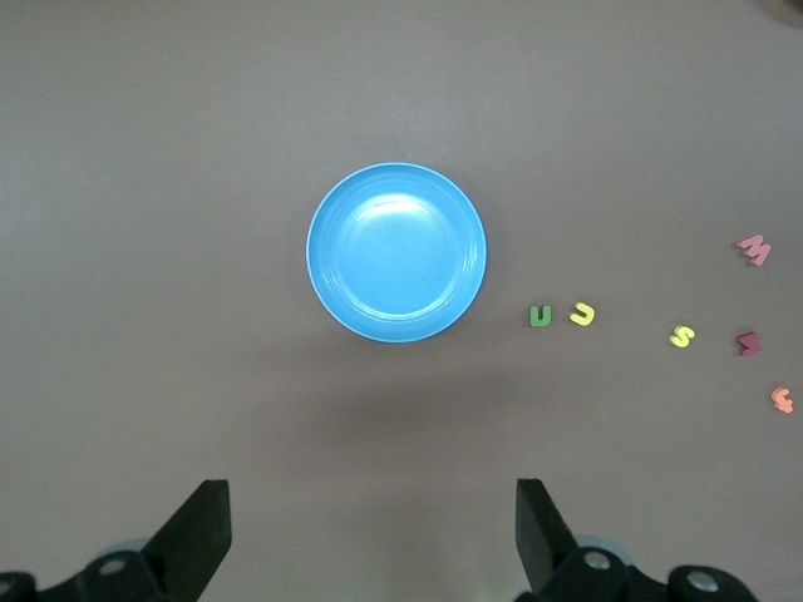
Prompt: How far from the camera would you say the blue plate at x=397, y=237 is?
A. 21.6in
B. 9.9in
Response: A

Prompt: Would the blue plate at x=397, y=237 go between two walls 15in apart?
A. No
B. Yes
Response: B

